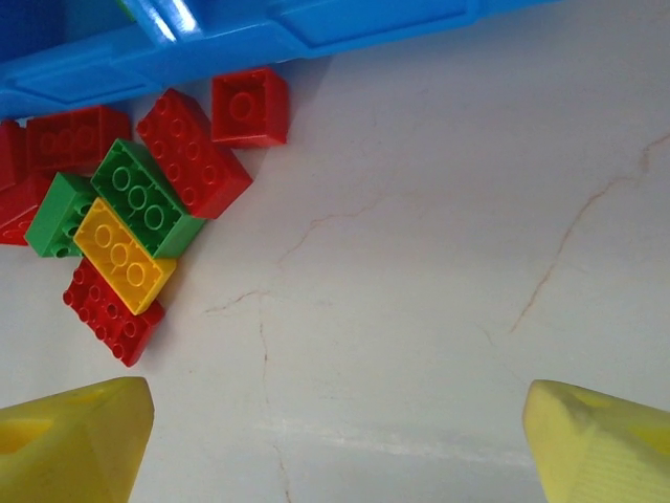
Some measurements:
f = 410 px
If I slice the image with a vertical cut through the gripper, which piece, left or right, would not contain the red studded plastic brick @ (x=207, y=177)?
A) left
B) right
=> B) right
If the gripper was sweeping leftward in the camera view to line up with the green brick @ (x=129, y=178) and stopped now, which describes its error, overshot or stopped short?
A) overshot
B) stopped short
=> B) stopped short
If objects were handed over in order from the top of the image to the bottom, which of the yellow lego @ (x=136, y=275) or the green brick @ (x=129, y=178) would be handed over last?
A) the green brick
B) the yellow lego
=> B) the yellow lego
